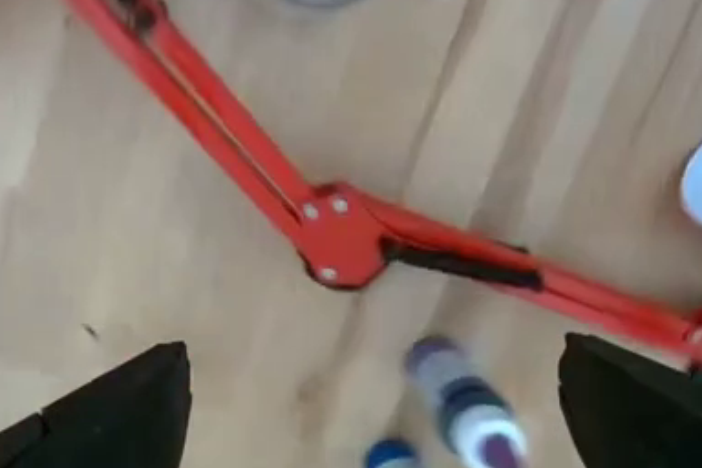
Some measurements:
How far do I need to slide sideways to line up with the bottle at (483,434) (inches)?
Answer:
Right: 2.4 in
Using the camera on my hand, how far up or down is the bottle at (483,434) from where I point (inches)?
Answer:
Down: 4.2 in
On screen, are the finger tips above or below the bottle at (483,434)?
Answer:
Above
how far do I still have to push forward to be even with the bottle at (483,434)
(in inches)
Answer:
About 4.6 in
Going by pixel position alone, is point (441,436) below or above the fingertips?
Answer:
Below
